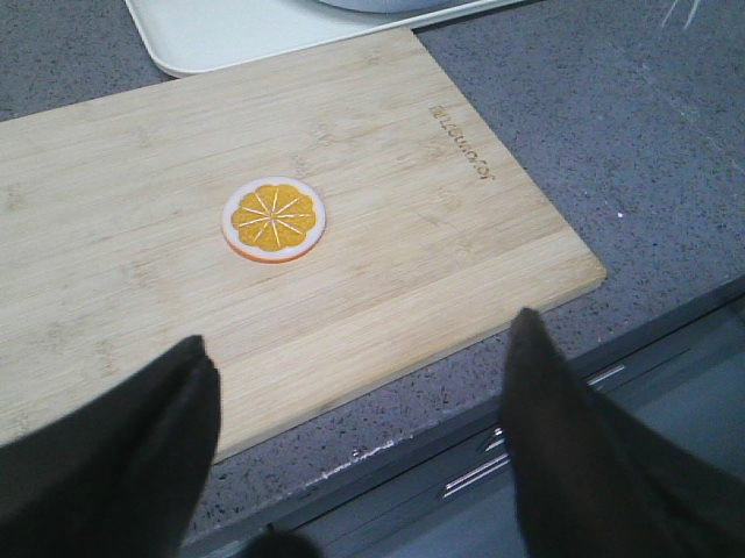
Toward which side of the frame must the white tray at (190, 35) be moved to get to the wooden cutting board at (444, 238)? Say left or right.
right
if the fingers only open to 13 centimetres, is the thin orange slice too wide for them? True or false?
false
On screen, is the thin orange slice positioned down or up compared with the white tray at (190, 35)?
down
Using the white tray at (190, 35) as the origin, is the wooden cutting board at (444, 238) up or down along the image's vertical axis?
down
In the photo, is the wooden cutting board at (444, 238) further right or further left than the thin orange slice?
right
